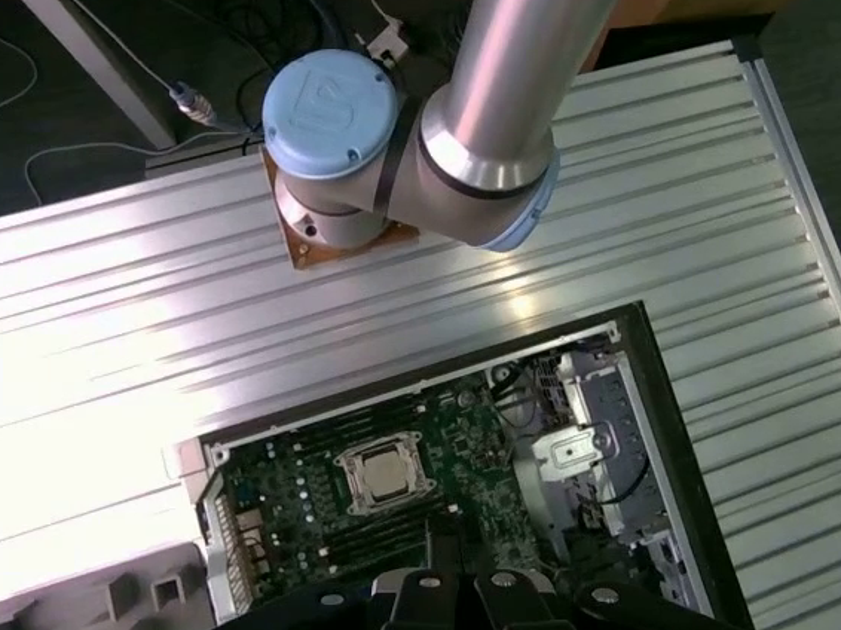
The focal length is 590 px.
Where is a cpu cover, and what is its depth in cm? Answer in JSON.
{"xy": [352, 462], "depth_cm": 65.5}
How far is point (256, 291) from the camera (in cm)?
70.5
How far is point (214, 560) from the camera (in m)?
0.503
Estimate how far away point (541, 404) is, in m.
0.701
